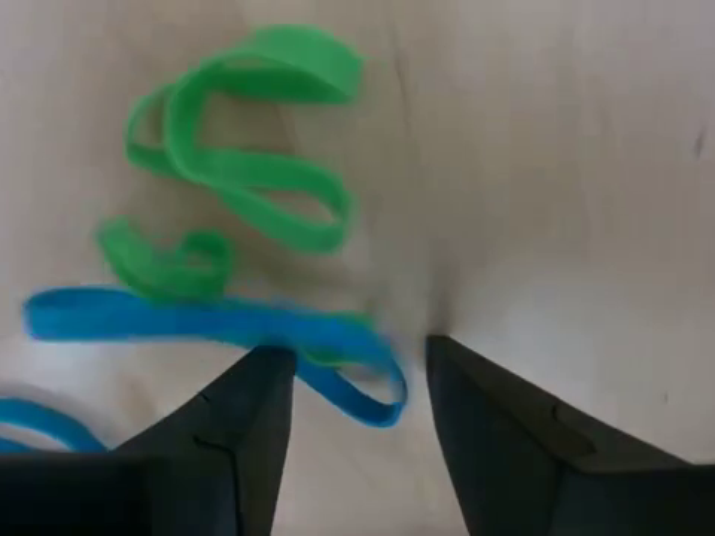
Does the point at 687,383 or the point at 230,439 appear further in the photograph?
the point at 687,383

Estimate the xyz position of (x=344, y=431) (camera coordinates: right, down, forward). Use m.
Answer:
(-0.003, 0.039, 0.116)

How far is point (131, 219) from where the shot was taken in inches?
3.47

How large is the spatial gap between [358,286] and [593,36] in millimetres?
56

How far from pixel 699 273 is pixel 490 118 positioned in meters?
0.051

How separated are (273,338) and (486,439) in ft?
0.139

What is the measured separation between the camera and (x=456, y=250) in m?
0.092

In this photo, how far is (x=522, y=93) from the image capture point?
3.07 inches

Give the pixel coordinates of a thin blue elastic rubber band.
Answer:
(215, 331)

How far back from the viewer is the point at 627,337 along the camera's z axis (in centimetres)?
10.2

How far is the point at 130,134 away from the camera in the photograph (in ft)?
0.264

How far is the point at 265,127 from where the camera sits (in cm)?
8.0

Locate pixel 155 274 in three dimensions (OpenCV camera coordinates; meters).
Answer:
(-0.039, 0.001, 0.090)

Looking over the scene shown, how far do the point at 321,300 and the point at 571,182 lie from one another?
50 mm

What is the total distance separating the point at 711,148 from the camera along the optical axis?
8.3cm

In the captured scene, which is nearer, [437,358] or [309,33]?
[309,33]

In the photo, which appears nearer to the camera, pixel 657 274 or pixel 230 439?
pixel 230 439

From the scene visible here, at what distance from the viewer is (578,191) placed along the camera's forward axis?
0.086m
